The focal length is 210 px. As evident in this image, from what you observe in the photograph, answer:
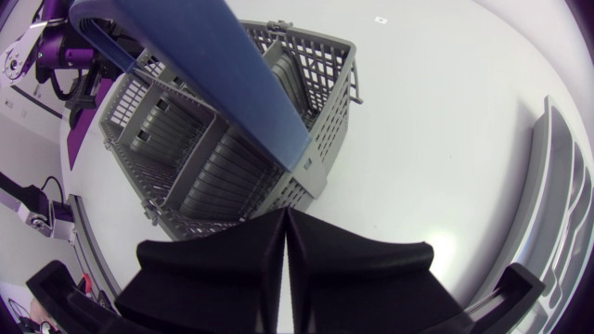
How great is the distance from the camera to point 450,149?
180mm

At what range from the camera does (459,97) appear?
19.2cm

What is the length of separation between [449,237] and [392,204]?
77 mm

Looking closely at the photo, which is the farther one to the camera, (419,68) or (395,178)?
(419,68)

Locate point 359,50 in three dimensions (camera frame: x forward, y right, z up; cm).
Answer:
(24.6, 9.5, 14.1)

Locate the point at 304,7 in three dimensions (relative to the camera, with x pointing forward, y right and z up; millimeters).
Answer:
(301, 29, 258)

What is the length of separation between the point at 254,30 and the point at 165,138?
0.144m

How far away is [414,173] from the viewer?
0.607ft

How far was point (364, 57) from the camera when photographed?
0.240 metres

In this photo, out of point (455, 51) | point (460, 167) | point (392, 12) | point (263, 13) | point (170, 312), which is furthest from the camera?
point (263, 13)

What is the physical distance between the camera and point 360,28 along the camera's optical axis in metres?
0.258

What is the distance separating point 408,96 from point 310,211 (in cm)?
17.1

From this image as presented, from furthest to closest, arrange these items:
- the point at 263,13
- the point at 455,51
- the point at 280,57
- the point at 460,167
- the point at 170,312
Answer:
the point at 263,13, the point at 455,51, the point at 460,167, the point at 280,57, the point at 170,312

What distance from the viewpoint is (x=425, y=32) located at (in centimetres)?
23.1

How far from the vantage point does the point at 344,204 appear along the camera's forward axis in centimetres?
19.4

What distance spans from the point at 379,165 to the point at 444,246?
0.367 feet

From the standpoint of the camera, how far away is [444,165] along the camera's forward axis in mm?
178

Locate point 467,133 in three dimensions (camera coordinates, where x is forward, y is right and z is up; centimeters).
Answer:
(17.8, 20.7, 2.7)

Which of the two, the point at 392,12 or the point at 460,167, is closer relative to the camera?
the point at 460,167

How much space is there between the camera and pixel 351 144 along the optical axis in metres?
0.211

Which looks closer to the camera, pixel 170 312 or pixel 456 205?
pixel 170 312

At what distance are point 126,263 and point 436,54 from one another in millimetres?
571

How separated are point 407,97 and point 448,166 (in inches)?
3.58
